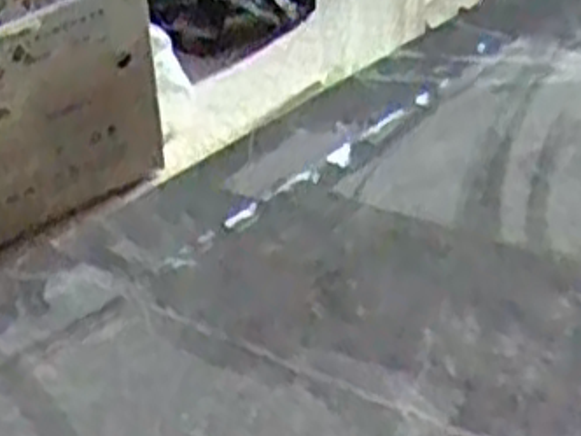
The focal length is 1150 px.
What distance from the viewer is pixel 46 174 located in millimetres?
875

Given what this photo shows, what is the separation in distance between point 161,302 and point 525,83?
25.6 centimetres

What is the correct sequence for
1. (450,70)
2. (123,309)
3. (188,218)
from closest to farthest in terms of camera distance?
(123,309)
(188,218)
(450,70)

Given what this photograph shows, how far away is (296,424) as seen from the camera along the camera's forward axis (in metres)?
0.481

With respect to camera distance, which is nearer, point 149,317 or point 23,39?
point 149,317

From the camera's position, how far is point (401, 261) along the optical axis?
1.796 ft

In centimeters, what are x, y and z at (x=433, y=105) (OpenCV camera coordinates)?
(8.0, -6.3, 64.9)

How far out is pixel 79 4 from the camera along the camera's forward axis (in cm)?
79.9

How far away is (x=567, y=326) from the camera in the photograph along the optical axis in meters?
0.518

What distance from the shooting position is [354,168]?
23.45 inches

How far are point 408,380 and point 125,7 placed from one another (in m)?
0.437

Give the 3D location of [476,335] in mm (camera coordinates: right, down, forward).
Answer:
(81, 51, 509)

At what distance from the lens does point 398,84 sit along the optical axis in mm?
655

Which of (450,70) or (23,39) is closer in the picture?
(450,70)

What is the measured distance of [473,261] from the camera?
54.3 centimetres

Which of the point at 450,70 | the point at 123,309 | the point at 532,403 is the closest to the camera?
the point at 532,403

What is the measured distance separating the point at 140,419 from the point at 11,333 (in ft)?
0.271

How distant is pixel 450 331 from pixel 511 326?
2.8 cm

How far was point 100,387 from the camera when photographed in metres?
0.498

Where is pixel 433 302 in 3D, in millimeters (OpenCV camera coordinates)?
(64, 38, 522)

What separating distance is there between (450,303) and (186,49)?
0.579 metres

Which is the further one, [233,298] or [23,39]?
[23,39]

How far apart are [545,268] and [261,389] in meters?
0.146
